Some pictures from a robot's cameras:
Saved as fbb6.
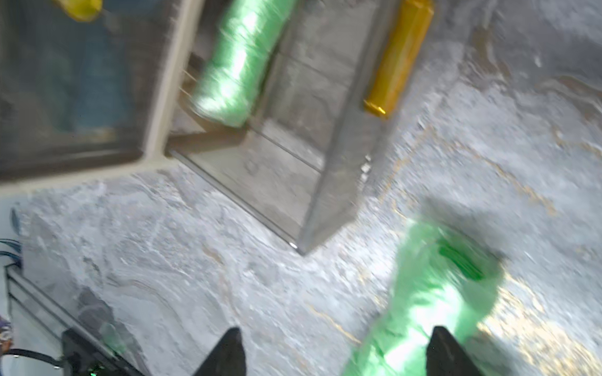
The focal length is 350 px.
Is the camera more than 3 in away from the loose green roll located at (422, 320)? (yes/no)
yes
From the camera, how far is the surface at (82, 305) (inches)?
about 19.5 in
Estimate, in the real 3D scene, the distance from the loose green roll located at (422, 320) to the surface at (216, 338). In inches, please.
about 8.6 in
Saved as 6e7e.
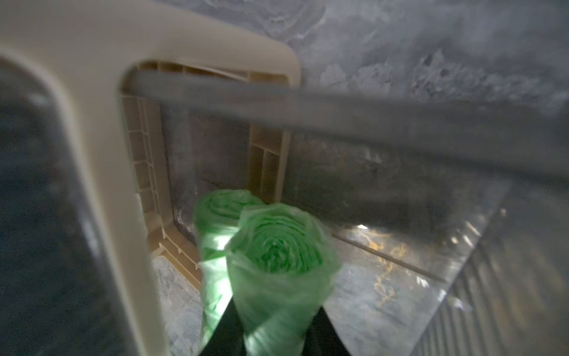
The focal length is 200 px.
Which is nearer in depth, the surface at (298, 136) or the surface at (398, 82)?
the surface at (398, 82)
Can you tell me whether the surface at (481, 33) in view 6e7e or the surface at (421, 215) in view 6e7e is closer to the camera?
the surface at (481, 33) in view 6e7e
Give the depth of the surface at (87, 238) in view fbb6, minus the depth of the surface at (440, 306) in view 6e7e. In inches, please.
14.4 in
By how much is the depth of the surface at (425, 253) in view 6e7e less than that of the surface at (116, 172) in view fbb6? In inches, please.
4.0 in
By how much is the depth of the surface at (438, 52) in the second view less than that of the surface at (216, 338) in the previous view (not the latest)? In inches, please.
10.7 in
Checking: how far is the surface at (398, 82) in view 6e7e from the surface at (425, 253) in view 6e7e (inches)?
about 2.8 in
